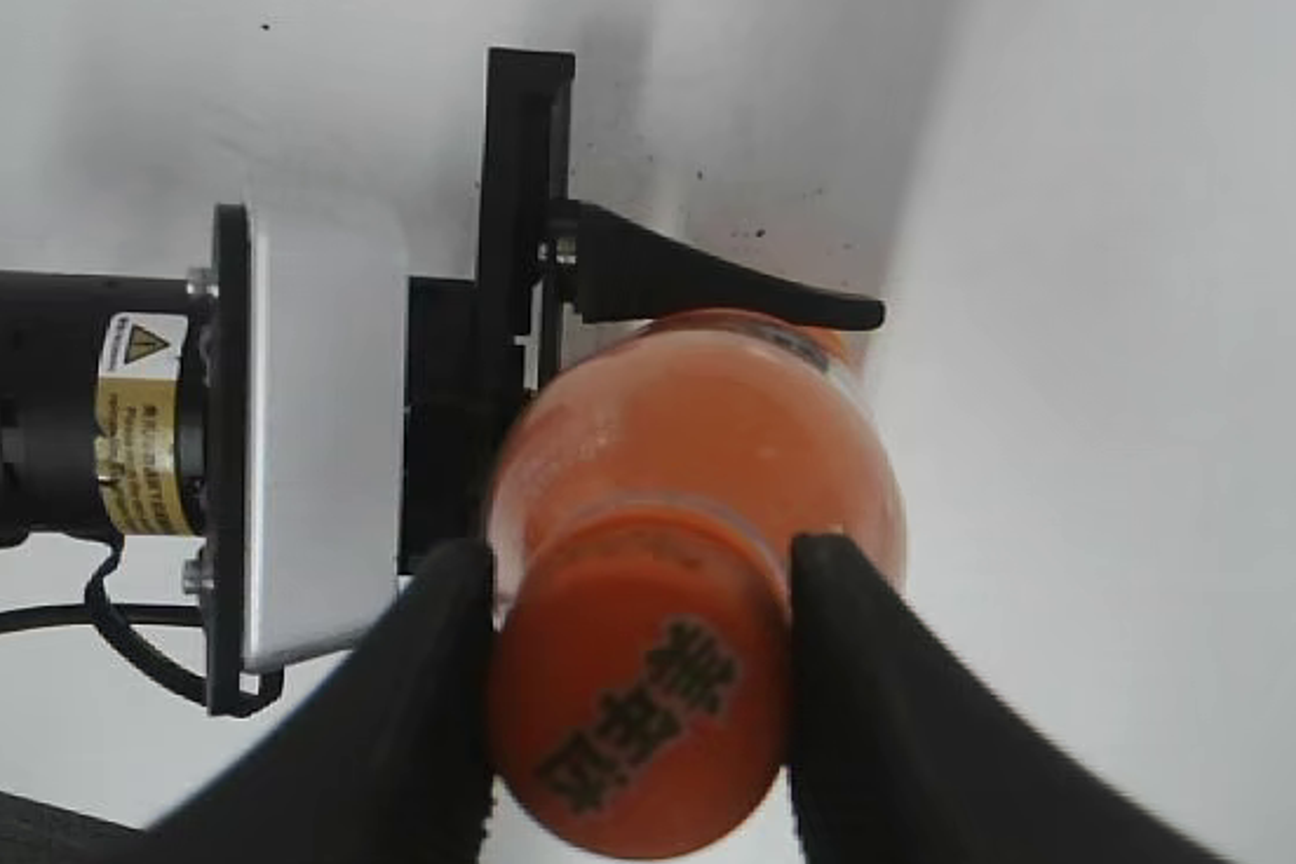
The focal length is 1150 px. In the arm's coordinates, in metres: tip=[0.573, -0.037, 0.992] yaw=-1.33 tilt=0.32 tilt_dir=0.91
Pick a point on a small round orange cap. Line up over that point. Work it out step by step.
Small round orange cap: at (642, 714)
Spot straight below the gripper: (647, 622)
Offset right in the image ≈ 0.003 m
Offset up in the image ≈ -0.002 m
Image right, in the arm's axes = (cos(yaw), sin(yaw)) = (cos(-1.33), sin(-1.33)) = (0.238, -0.971)
Image up, in the arm's axes = (-sin(yaw), cos(yaw)) = (0.971, 0.238)
Move = offset right · image right + offset up · image up = 0.003 · (0.238, -0.971) + (-0.002) · (0.971, 0.238) = (-0.001, -0.003) m
Goal = tip + move = (0.573, -0.037) + (-0.001, -0.003) = (0.572, -0.040) m
Distance to move = √((-0.001)² + (-0.003)²) = 0.003 m
Lined up already (within 0.02 m)? 0.003 < 0.02, so yes
